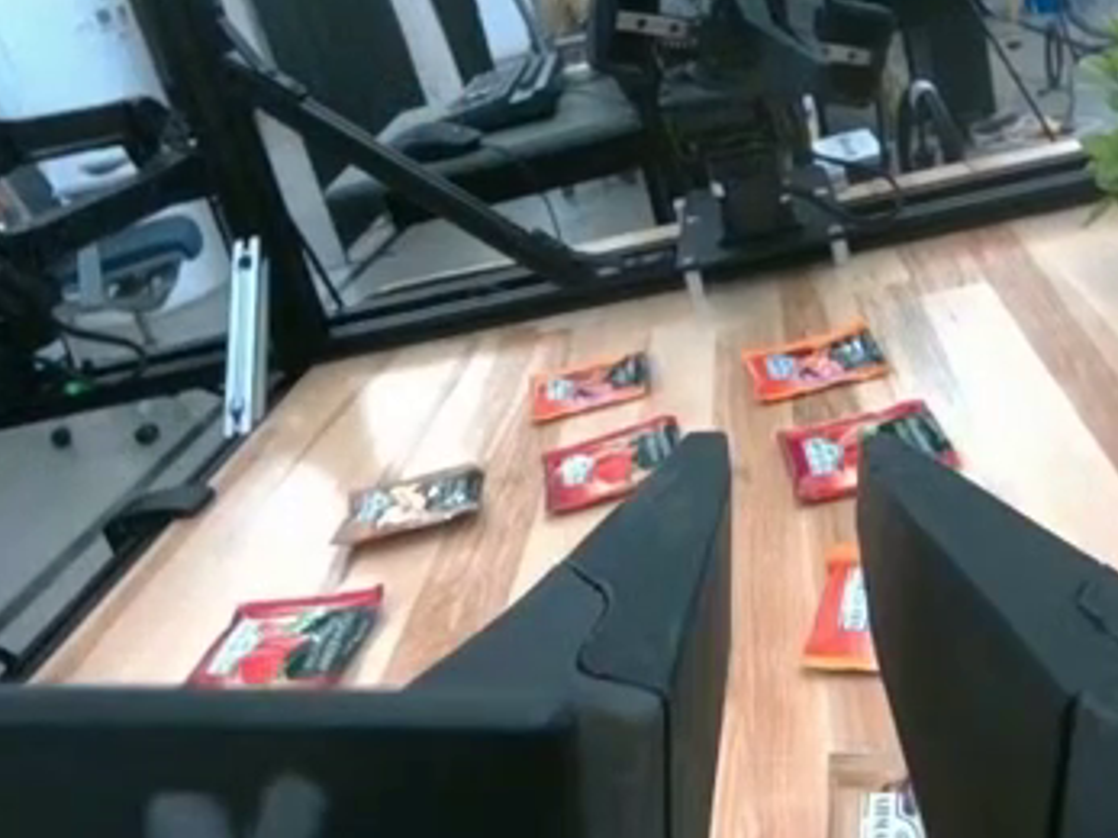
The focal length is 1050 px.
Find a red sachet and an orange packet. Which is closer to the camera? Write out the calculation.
Red sachet: pixel (600, 465), depth ≈ 53.8 cm
Orange packet: pixel (823, 362), depth ≈ 59.7 cm
Compare the depths: 53.8 < 59.7
Answer: red sachet
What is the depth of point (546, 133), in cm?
118.1
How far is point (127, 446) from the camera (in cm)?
310.7
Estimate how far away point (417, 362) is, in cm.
75.1
